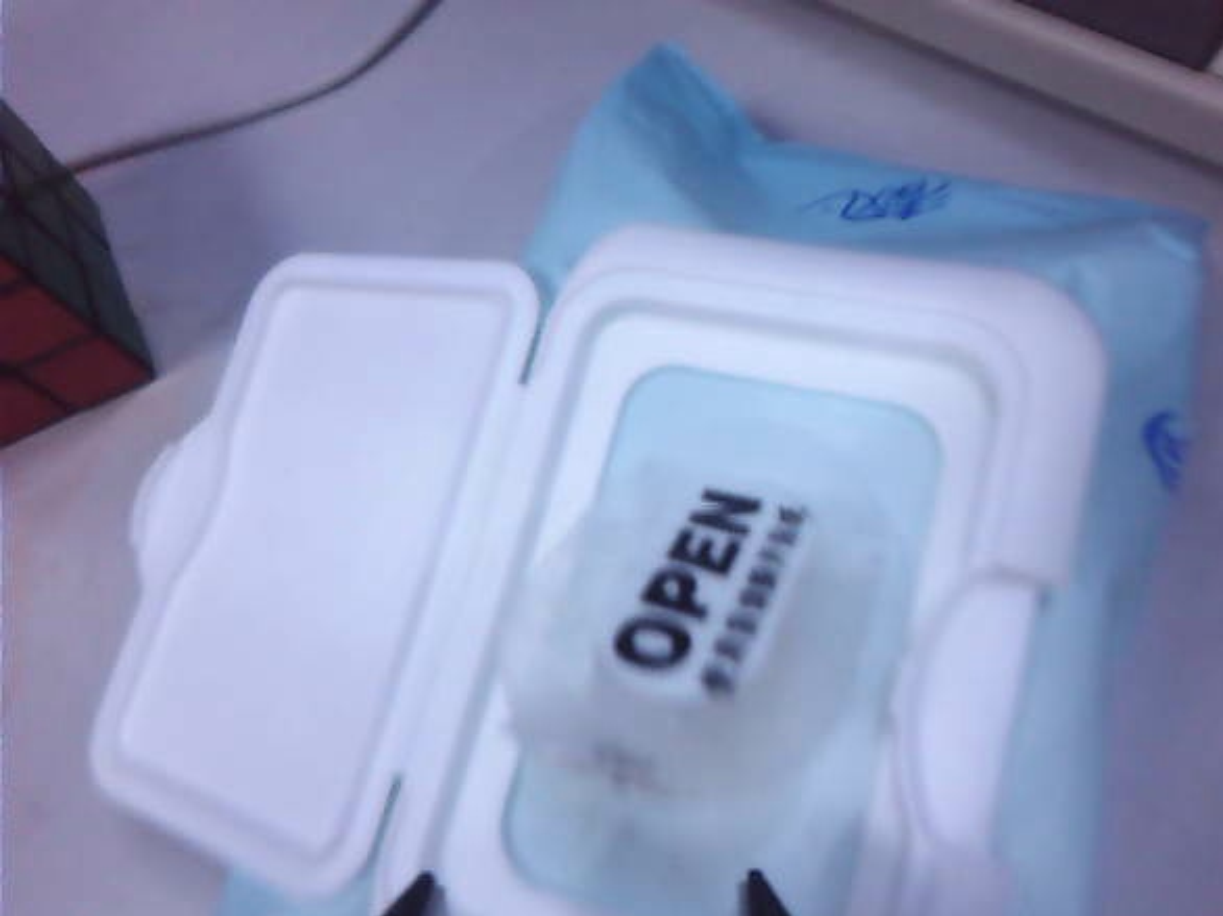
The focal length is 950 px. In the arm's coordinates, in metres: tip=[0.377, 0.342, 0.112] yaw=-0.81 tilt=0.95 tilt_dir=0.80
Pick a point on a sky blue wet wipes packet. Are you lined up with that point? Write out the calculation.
Sky blue wet wipes packet: pixel (877, 232)
Spot straight below the gripper: (625, 875)
Error right in the picture: about 0.040 m
Error up in the picture: about 0.109 m
Picture right, in the arm's axes = (cos(yaw), sin(yaw)) = (cos(-0.81), sin(-0.81)) = (0.689, -0.724)
Picture up, in the arm's axes = (-sin(yaw), cos(yaw)) = (0.724, 0.689)
Move = error right * picture right + error up * picture up = 0.040 * (0.689, -0.724) + 0.109 * (0.724, 0.689) = (0.106, 0.046) m
Goal = tip + move = (0.377, 0.342) + (0.106, 0.046) = (0.483, 0.388) m
Distance to move = sqrt(0.106^2 + 0.046^2) = 0.116 m
Lined up (within 0.02 m)? 0.116 >= 0.02, so no
